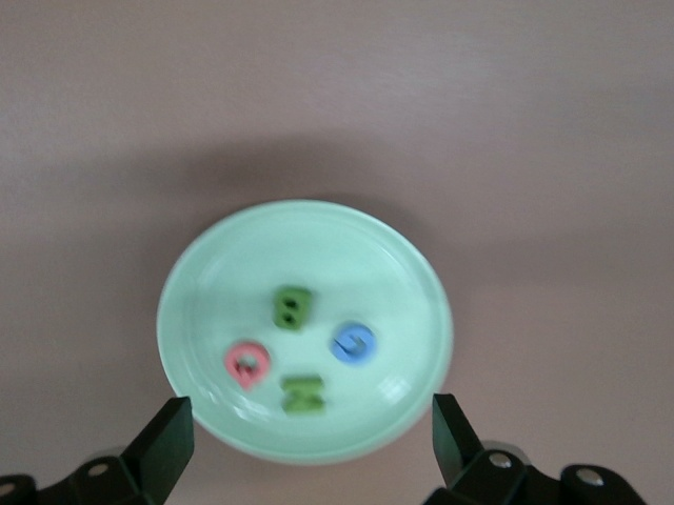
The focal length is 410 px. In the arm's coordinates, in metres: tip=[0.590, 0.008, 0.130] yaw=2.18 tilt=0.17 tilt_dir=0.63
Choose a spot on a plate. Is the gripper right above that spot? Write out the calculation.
Plate: at (317, 242)
Where the gripper would land: (321, 287)
Offset right in the image ≈ -0.002 m
Offset up in the image ≈ 0.033 m
Image right, in the arm's axes = (cos(yaw), sin(yaw)) = (cos(2.18), sin(2.18)) = (-0.572, 0.820)
Image up, in the arm's axes = (-sin(yaw), cos(yaw)) = (-0.820, -0.572)
Move = offset right × image right + offset up × image up = -0.002 × (-0.572, 0.820) + 0.033 × (-0.820, -0.572) = (-0.026, -0.021) m
Target = tip + move = (0.590, 0.008) + (-0.026, -0.021) = (0.564, -0.013) m
Distance to move = √((-0.026)² + (-0.021)²) = 0.033 m
Lined up (within 0.02 m)? 0.033 ≥ 0.02, so no
